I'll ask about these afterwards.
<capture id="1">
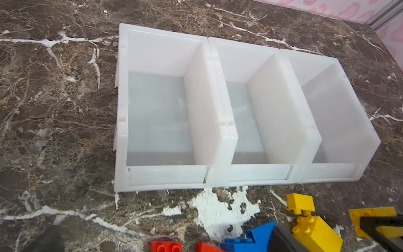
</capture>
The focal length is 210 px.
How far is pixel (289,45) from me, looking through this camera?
20.4 inches.

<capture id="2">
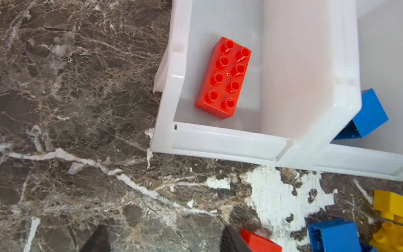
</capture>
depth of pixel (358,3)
10.1 inches.

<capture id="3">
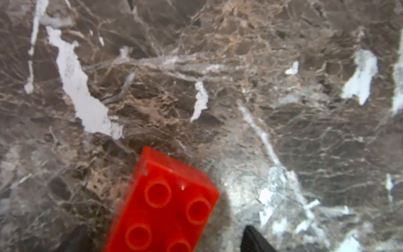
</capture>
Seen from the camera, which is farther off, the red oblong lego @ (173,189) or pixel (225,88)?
Pixel (225,88).

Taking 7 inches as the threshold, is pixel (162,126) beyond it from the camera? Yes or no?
No.

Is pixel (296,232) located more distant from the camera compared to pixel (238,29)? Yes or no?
Yes.

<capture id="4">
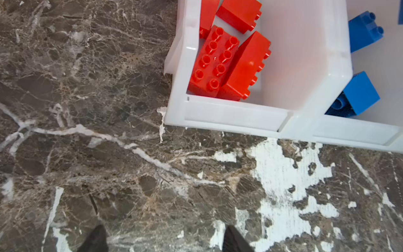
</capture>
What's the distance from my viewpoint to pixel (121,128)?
7.5 inches.

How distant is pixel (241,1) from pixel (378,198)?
10.1 inches.

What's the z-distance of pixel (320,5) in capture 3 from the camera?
4.2 inches.

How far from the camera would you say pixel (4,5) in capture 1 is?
10.7 inches.

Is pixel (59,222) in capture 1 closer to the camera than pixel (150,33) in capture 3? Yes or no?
No.

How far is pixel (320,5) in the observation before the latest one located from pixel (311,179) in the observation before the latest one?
3.0 inches.

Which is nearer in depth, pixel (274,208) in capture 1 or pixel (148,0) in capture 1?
Pixel (274,208) in capture 1.

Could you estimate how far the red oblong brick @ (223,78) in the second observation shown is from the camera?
7.9 inches.

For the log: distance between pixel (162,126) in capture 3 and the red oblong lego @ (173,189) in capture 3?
1.1 inches.

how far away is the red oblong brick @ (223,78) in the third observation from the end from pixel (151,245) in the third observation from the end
5.8 inches.

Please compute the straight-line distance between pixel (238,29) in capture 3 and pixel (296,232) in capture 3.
3.9 inches.

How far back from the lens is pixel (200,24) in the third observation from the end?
8.6 inches.

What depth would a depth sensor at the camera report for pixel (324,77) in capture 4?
7.1 inches.

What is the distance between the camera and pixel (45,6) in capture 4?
7.0 inches.

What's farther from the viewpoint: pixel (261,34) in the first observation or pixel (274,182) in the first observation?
Pixel (261,34) in the first observation.

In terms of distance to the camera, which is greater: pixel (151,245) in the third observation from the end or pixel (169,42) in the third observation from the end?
Pixel (151,245) in the third observation from the end.

